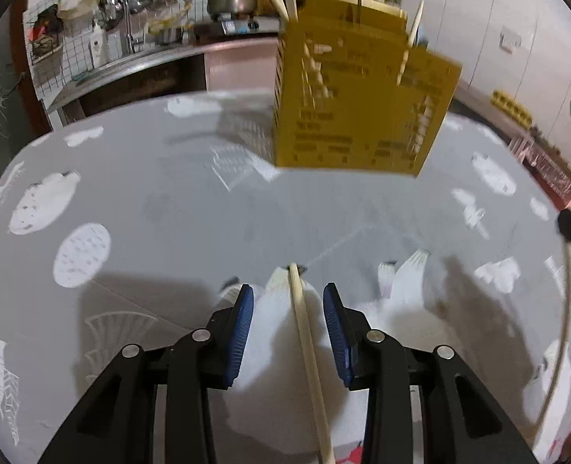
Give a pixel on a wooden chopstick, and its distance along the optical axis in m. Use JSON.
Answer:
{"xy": [310, 365], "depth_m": 0.111}

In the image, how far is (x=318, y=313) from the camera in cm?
13.0

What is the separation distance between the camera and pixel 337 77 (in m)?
0.142

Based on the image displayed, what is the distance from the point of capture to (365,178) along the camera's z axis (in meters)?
0.206

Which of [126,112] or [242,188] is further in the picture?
[126,112]

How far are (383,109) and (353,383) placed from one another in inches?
7.34

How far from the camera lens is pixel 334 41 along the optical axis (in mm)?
120

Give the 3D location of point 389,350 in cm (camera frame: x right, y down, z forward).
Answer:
(3.5, 4.0, 6.8)

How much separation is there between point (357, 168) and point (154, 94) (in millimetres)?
920

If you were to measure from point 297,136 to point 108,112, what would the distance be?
328 millimetres

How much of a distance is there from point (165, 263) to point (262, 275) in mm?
63

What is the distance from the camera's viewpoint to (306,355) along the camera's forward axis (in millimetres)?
114

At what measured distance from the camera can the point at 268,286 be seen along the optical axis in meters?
0.137

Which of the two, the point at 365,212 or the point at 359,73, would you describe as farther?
the point at 365,212

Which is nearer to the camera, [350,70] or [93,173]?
[350,70]

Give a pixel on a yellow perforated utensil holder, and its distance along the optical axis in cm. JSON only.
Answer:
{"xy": [357, 112], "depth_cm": 16.6}

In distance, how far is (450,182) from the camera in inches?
8.63

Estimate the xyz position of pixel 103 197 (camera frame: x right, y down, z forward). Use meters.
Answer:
(-0.162, -0.030, 0.167)

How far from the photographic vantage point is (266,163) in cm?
20.5
